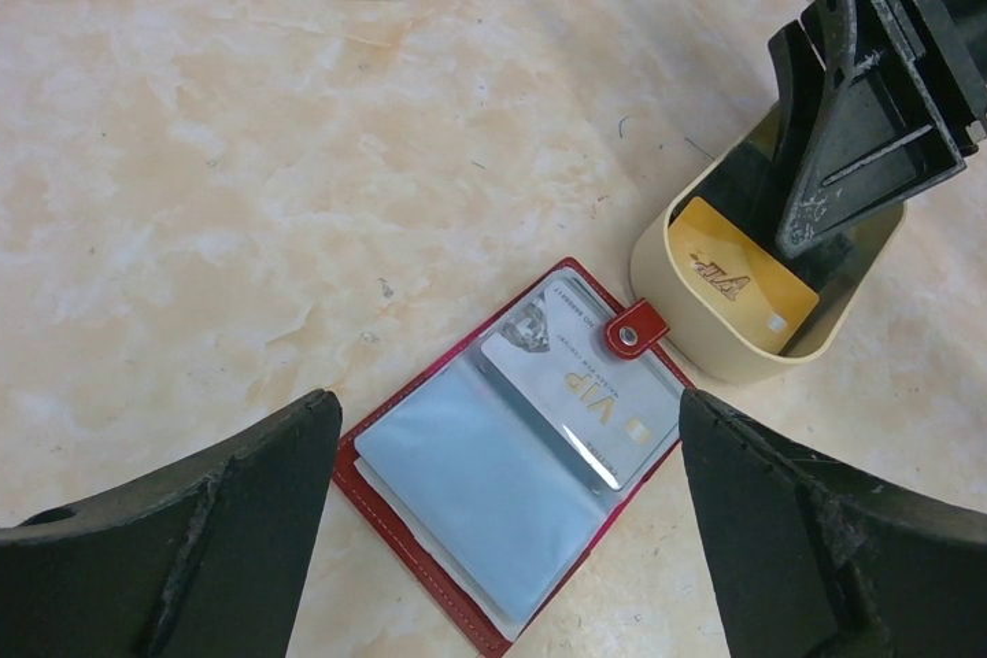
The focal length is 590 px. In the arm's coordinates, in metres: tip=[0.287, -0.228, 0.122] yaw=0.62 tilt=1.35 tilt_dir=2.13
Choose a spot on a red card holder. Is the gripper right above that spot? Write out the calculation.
Red card holder: at (506, 480)
Going straight down, the gripper lands at: (441, 487)
Offset right in the picture ≈ 0.027 m
Offset up in the picture ≈ 0.005 m
Picture right, in the arm's axes = (cos(yaw), sin(yaw)) = (cos(0.62), sin(0.62)) = (0.814, 0.581)
Picture up, in the arm's axes = (-sin(yaw), cos(yaw)) = (-0.581, 0.814)
Move = offset right * picture right + offset up * picture up = 0.027 * (0.814, 0.581) + 0.005 * (-0.581, 0.814) = (0.019, 0.020) m
Goal = tip + move = (0.287, -0.228) + (0.019, 0.020) = (0.306, -0.208) m
Distance to move = sqrt(0.019^2 + 0.020^2) = 0.028 m
Lined up (within 0.02 m)? 0.028 >= 0.02, so no
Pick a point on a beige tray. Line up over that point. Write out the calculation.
Beige tray: at (727, 350)
Going straight down, the gripper lands at: (441, 487)
Offset right in the picture ≈ 0.128 m
Offset up in the picture ≈ 0.067 m
Picture right, in the arm's axes = (cos(yaw), sin(yaw)) = (cos(0.62), sin(0.62)) = (0.814, 0.581)
Picture up, in the arm's axes = (-sin(yaw), cos(yaw)) = (-0.581, 0.814)
Move = offset right * picture right + offset up * picture up = 0.128 * (0.814, 0.581) + 0.067 * (-0.581, 0.814) = (0.065, 0.129) m
Goal = tip + move = (0.287, -0.228) + (0.065, 0.129) = (0.352, -0.099) m
Distance to move = sqrt(0.065^2 + 0.129^2) = 0.144 m
Lined up already (within 0.02 m)? 0.144 >= 0.02, so no
